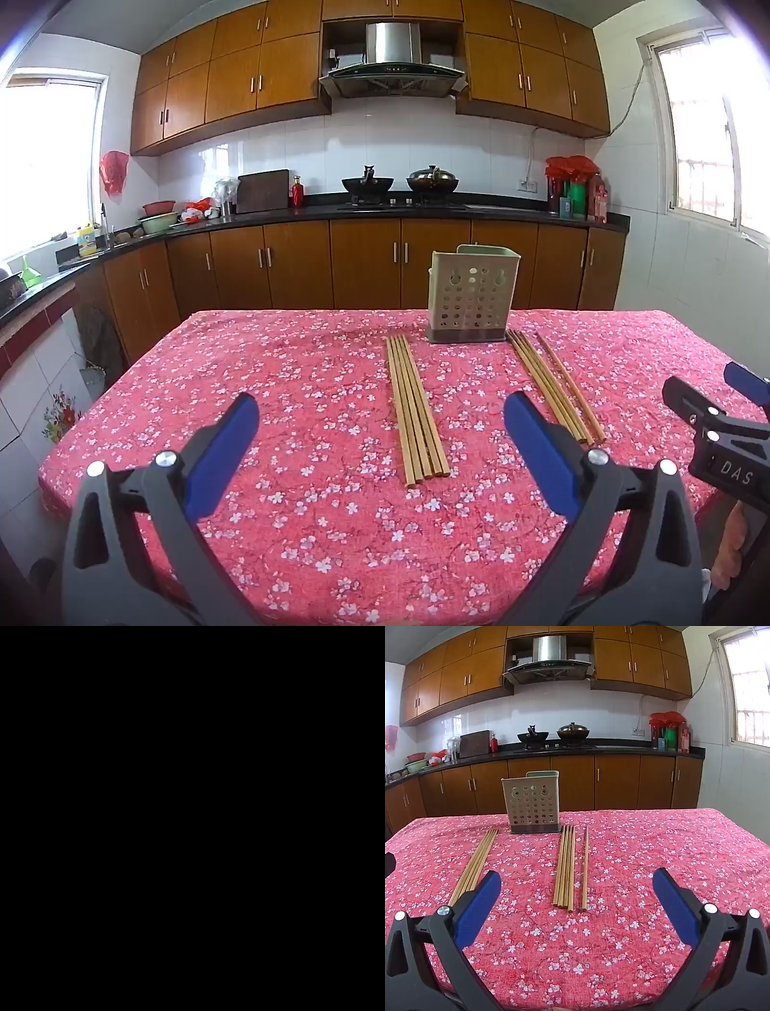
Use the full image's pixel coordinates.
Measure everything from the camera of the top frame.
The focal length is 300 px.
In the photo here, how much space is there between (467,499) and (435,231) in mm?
1453

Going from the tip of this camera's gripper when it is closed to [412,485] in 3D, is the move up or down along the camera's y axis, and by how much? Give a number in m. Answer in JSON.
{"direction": "down", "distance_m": 0.111}

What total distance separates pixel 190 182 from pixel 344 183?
4.742 feet

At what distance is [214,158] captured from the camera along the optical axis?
6.050 feet

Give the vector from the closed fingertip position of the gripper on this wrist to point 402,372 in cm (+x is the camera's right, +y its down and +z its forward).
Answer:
(2.4, 4.1, 24.6)

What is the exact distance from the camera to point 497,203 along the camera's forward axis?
1.96 metres

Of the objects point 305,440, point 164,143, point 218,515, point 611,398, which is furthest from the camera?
point 164,143

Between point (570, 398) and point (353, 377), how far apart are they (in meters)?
0.28

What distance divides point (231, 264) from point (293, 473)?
1.65m

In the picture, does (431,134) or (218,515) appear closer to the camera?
(218,515)

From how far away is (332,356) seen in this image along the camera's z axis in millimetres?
417

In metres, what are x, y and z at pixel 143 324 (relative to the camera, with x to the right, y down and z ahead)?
(-1.431, 0.062, 1.335)

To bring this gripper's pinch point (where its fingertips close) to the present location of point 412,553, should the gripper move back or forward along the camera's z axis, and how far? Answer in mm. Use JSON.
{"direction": "forward", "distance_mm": 30}

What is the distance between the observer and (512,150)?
180.4 centimetres

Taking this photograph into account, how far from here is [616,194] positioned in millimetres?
1491

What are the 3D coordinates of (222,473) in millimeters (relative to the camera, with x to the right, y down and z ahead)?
(-49, 48, 71)

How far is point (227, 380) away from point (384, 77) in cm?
179.2

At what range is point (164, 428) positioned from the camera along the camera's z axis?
9.98 inches

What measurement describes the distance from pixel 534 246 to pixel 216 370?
167.2cm

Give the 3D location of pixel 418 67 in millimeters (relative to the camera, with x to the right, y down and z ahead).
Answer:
(201, -1407, 1239)

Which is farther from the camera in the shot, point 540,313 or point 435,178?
point 435,178

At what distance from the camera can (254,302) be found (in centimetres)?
167.8

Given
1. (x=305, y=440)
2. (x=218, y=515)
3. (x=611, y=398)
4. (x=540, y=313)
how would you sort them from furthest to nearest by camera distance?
(x=540, y=313) → (x=611, y=398) → (x=305, y=440) → (x=218, y=515)

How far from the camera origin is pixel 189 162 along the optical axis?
6.044 ft

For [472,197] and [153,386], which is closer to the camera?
[153,386]

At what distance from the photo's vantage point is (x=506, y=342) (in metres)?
0.45

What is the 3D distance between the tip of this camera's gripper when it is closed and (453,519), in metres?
0.15
